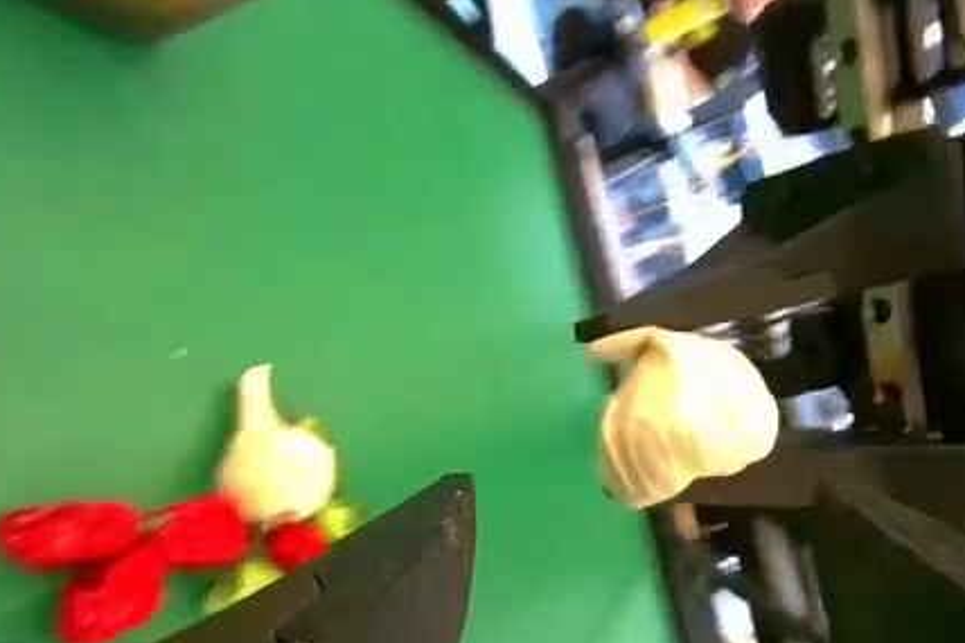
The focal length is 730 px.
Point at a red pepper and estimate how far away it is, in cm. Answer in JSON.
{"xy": [75, 533], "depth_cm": 22.8}
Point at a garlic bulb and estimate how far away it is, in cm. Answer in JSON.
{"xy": [691, 414], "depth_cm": 12.7}
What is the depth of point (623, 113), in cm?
236.4
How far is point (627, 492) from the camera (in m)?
0.13
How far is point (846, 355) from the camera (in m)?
0.19
